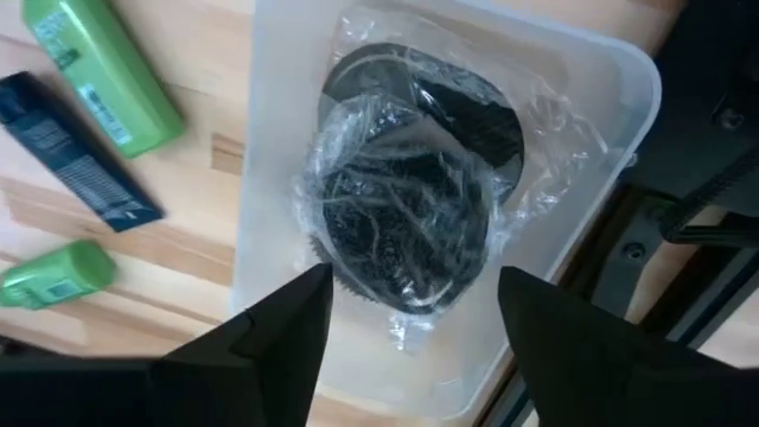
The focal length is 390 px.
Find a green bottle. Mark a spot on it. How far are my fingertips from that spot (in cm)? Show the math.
Where the fingertips would meet: at (418, 284), depth ≈ 10.9 cm
Green bottle: at (75, 25), depth ≈ 17.7 cm
Ahead = object depth - fingertip depth = 17.7 - 10.9 = 6.8 cm
Right of the fingertips ≈ -15.2 cm
Down from the fingertips ≈ -10.7 cm
Distance = √(ahead² + right² + down²) = √(6.8² + (-15.2)² + (-10.7)²) = 19.8 cm
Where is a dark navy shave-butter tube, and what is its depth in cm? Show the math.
Position in the image: (38, 119)
Edges: (56, 175), (93, 135)
Size in the image = √((93 - 56)² + (175 - 135)²) = 54 px
Physical size ≈ 3.1 cm
Depth = focal length · physical size / size in the image = 390 · 3.1 / 54 = 22.4 cm
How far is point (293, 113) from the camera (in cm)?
20.4
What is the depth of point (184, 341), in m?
0.312
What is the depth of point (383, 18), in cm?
17.6
